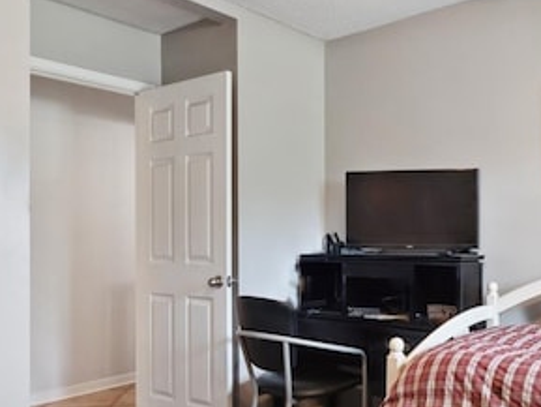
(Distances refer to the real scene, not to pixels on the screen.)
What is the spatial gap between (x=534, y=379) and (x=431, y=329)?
41.8 inches

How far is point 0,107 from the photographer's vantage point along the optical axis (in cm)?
239

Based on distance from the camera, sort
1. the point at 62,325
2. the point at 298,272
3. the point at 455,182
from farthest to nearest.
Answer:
1. the point at 62,325
2. the point at 298,272
3. the point at 455,182

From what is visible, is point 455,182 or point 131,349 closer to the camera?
point 455,182

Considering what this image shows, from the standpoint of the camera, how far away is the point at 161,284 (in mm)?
3367

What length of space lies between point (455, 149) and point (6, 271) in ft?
7.31

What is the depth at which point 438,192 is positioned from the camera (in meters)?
2.97

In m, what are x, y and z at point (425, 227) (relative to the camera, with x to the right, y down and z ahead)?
(0.88, 0.14, 3.01)

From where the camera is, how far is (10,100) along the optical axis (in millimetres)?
2414

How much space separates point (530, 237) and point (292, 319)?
1283 millimetres

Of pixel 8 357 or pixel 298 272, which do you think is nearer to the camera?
pixel 8 357

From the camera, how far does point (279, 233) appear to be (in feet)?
11.1

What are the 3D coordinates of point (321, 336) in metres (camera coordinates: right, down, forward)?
(0.29, 0.73, 3.01)

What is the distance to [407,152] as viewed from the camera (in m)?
3.24

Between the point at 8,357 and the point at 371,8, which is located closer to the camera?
the point at 8,357

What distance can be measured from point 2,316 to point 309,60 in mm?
2273

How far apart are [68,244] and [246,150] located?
1.86 meters

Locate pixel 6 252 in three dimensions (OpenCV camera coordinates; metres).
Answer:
(-1.01, 0.20, 2.38)

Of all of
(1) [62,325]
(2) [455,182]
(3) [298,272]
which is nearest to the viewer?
(2) [455,182]

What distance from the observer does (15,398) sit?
2374 mm

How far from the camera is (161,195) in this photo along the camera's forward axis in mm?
3409

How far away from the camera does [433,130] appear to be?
10.2 feet

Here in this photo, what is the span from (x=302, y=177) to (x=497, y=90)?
1302 mm
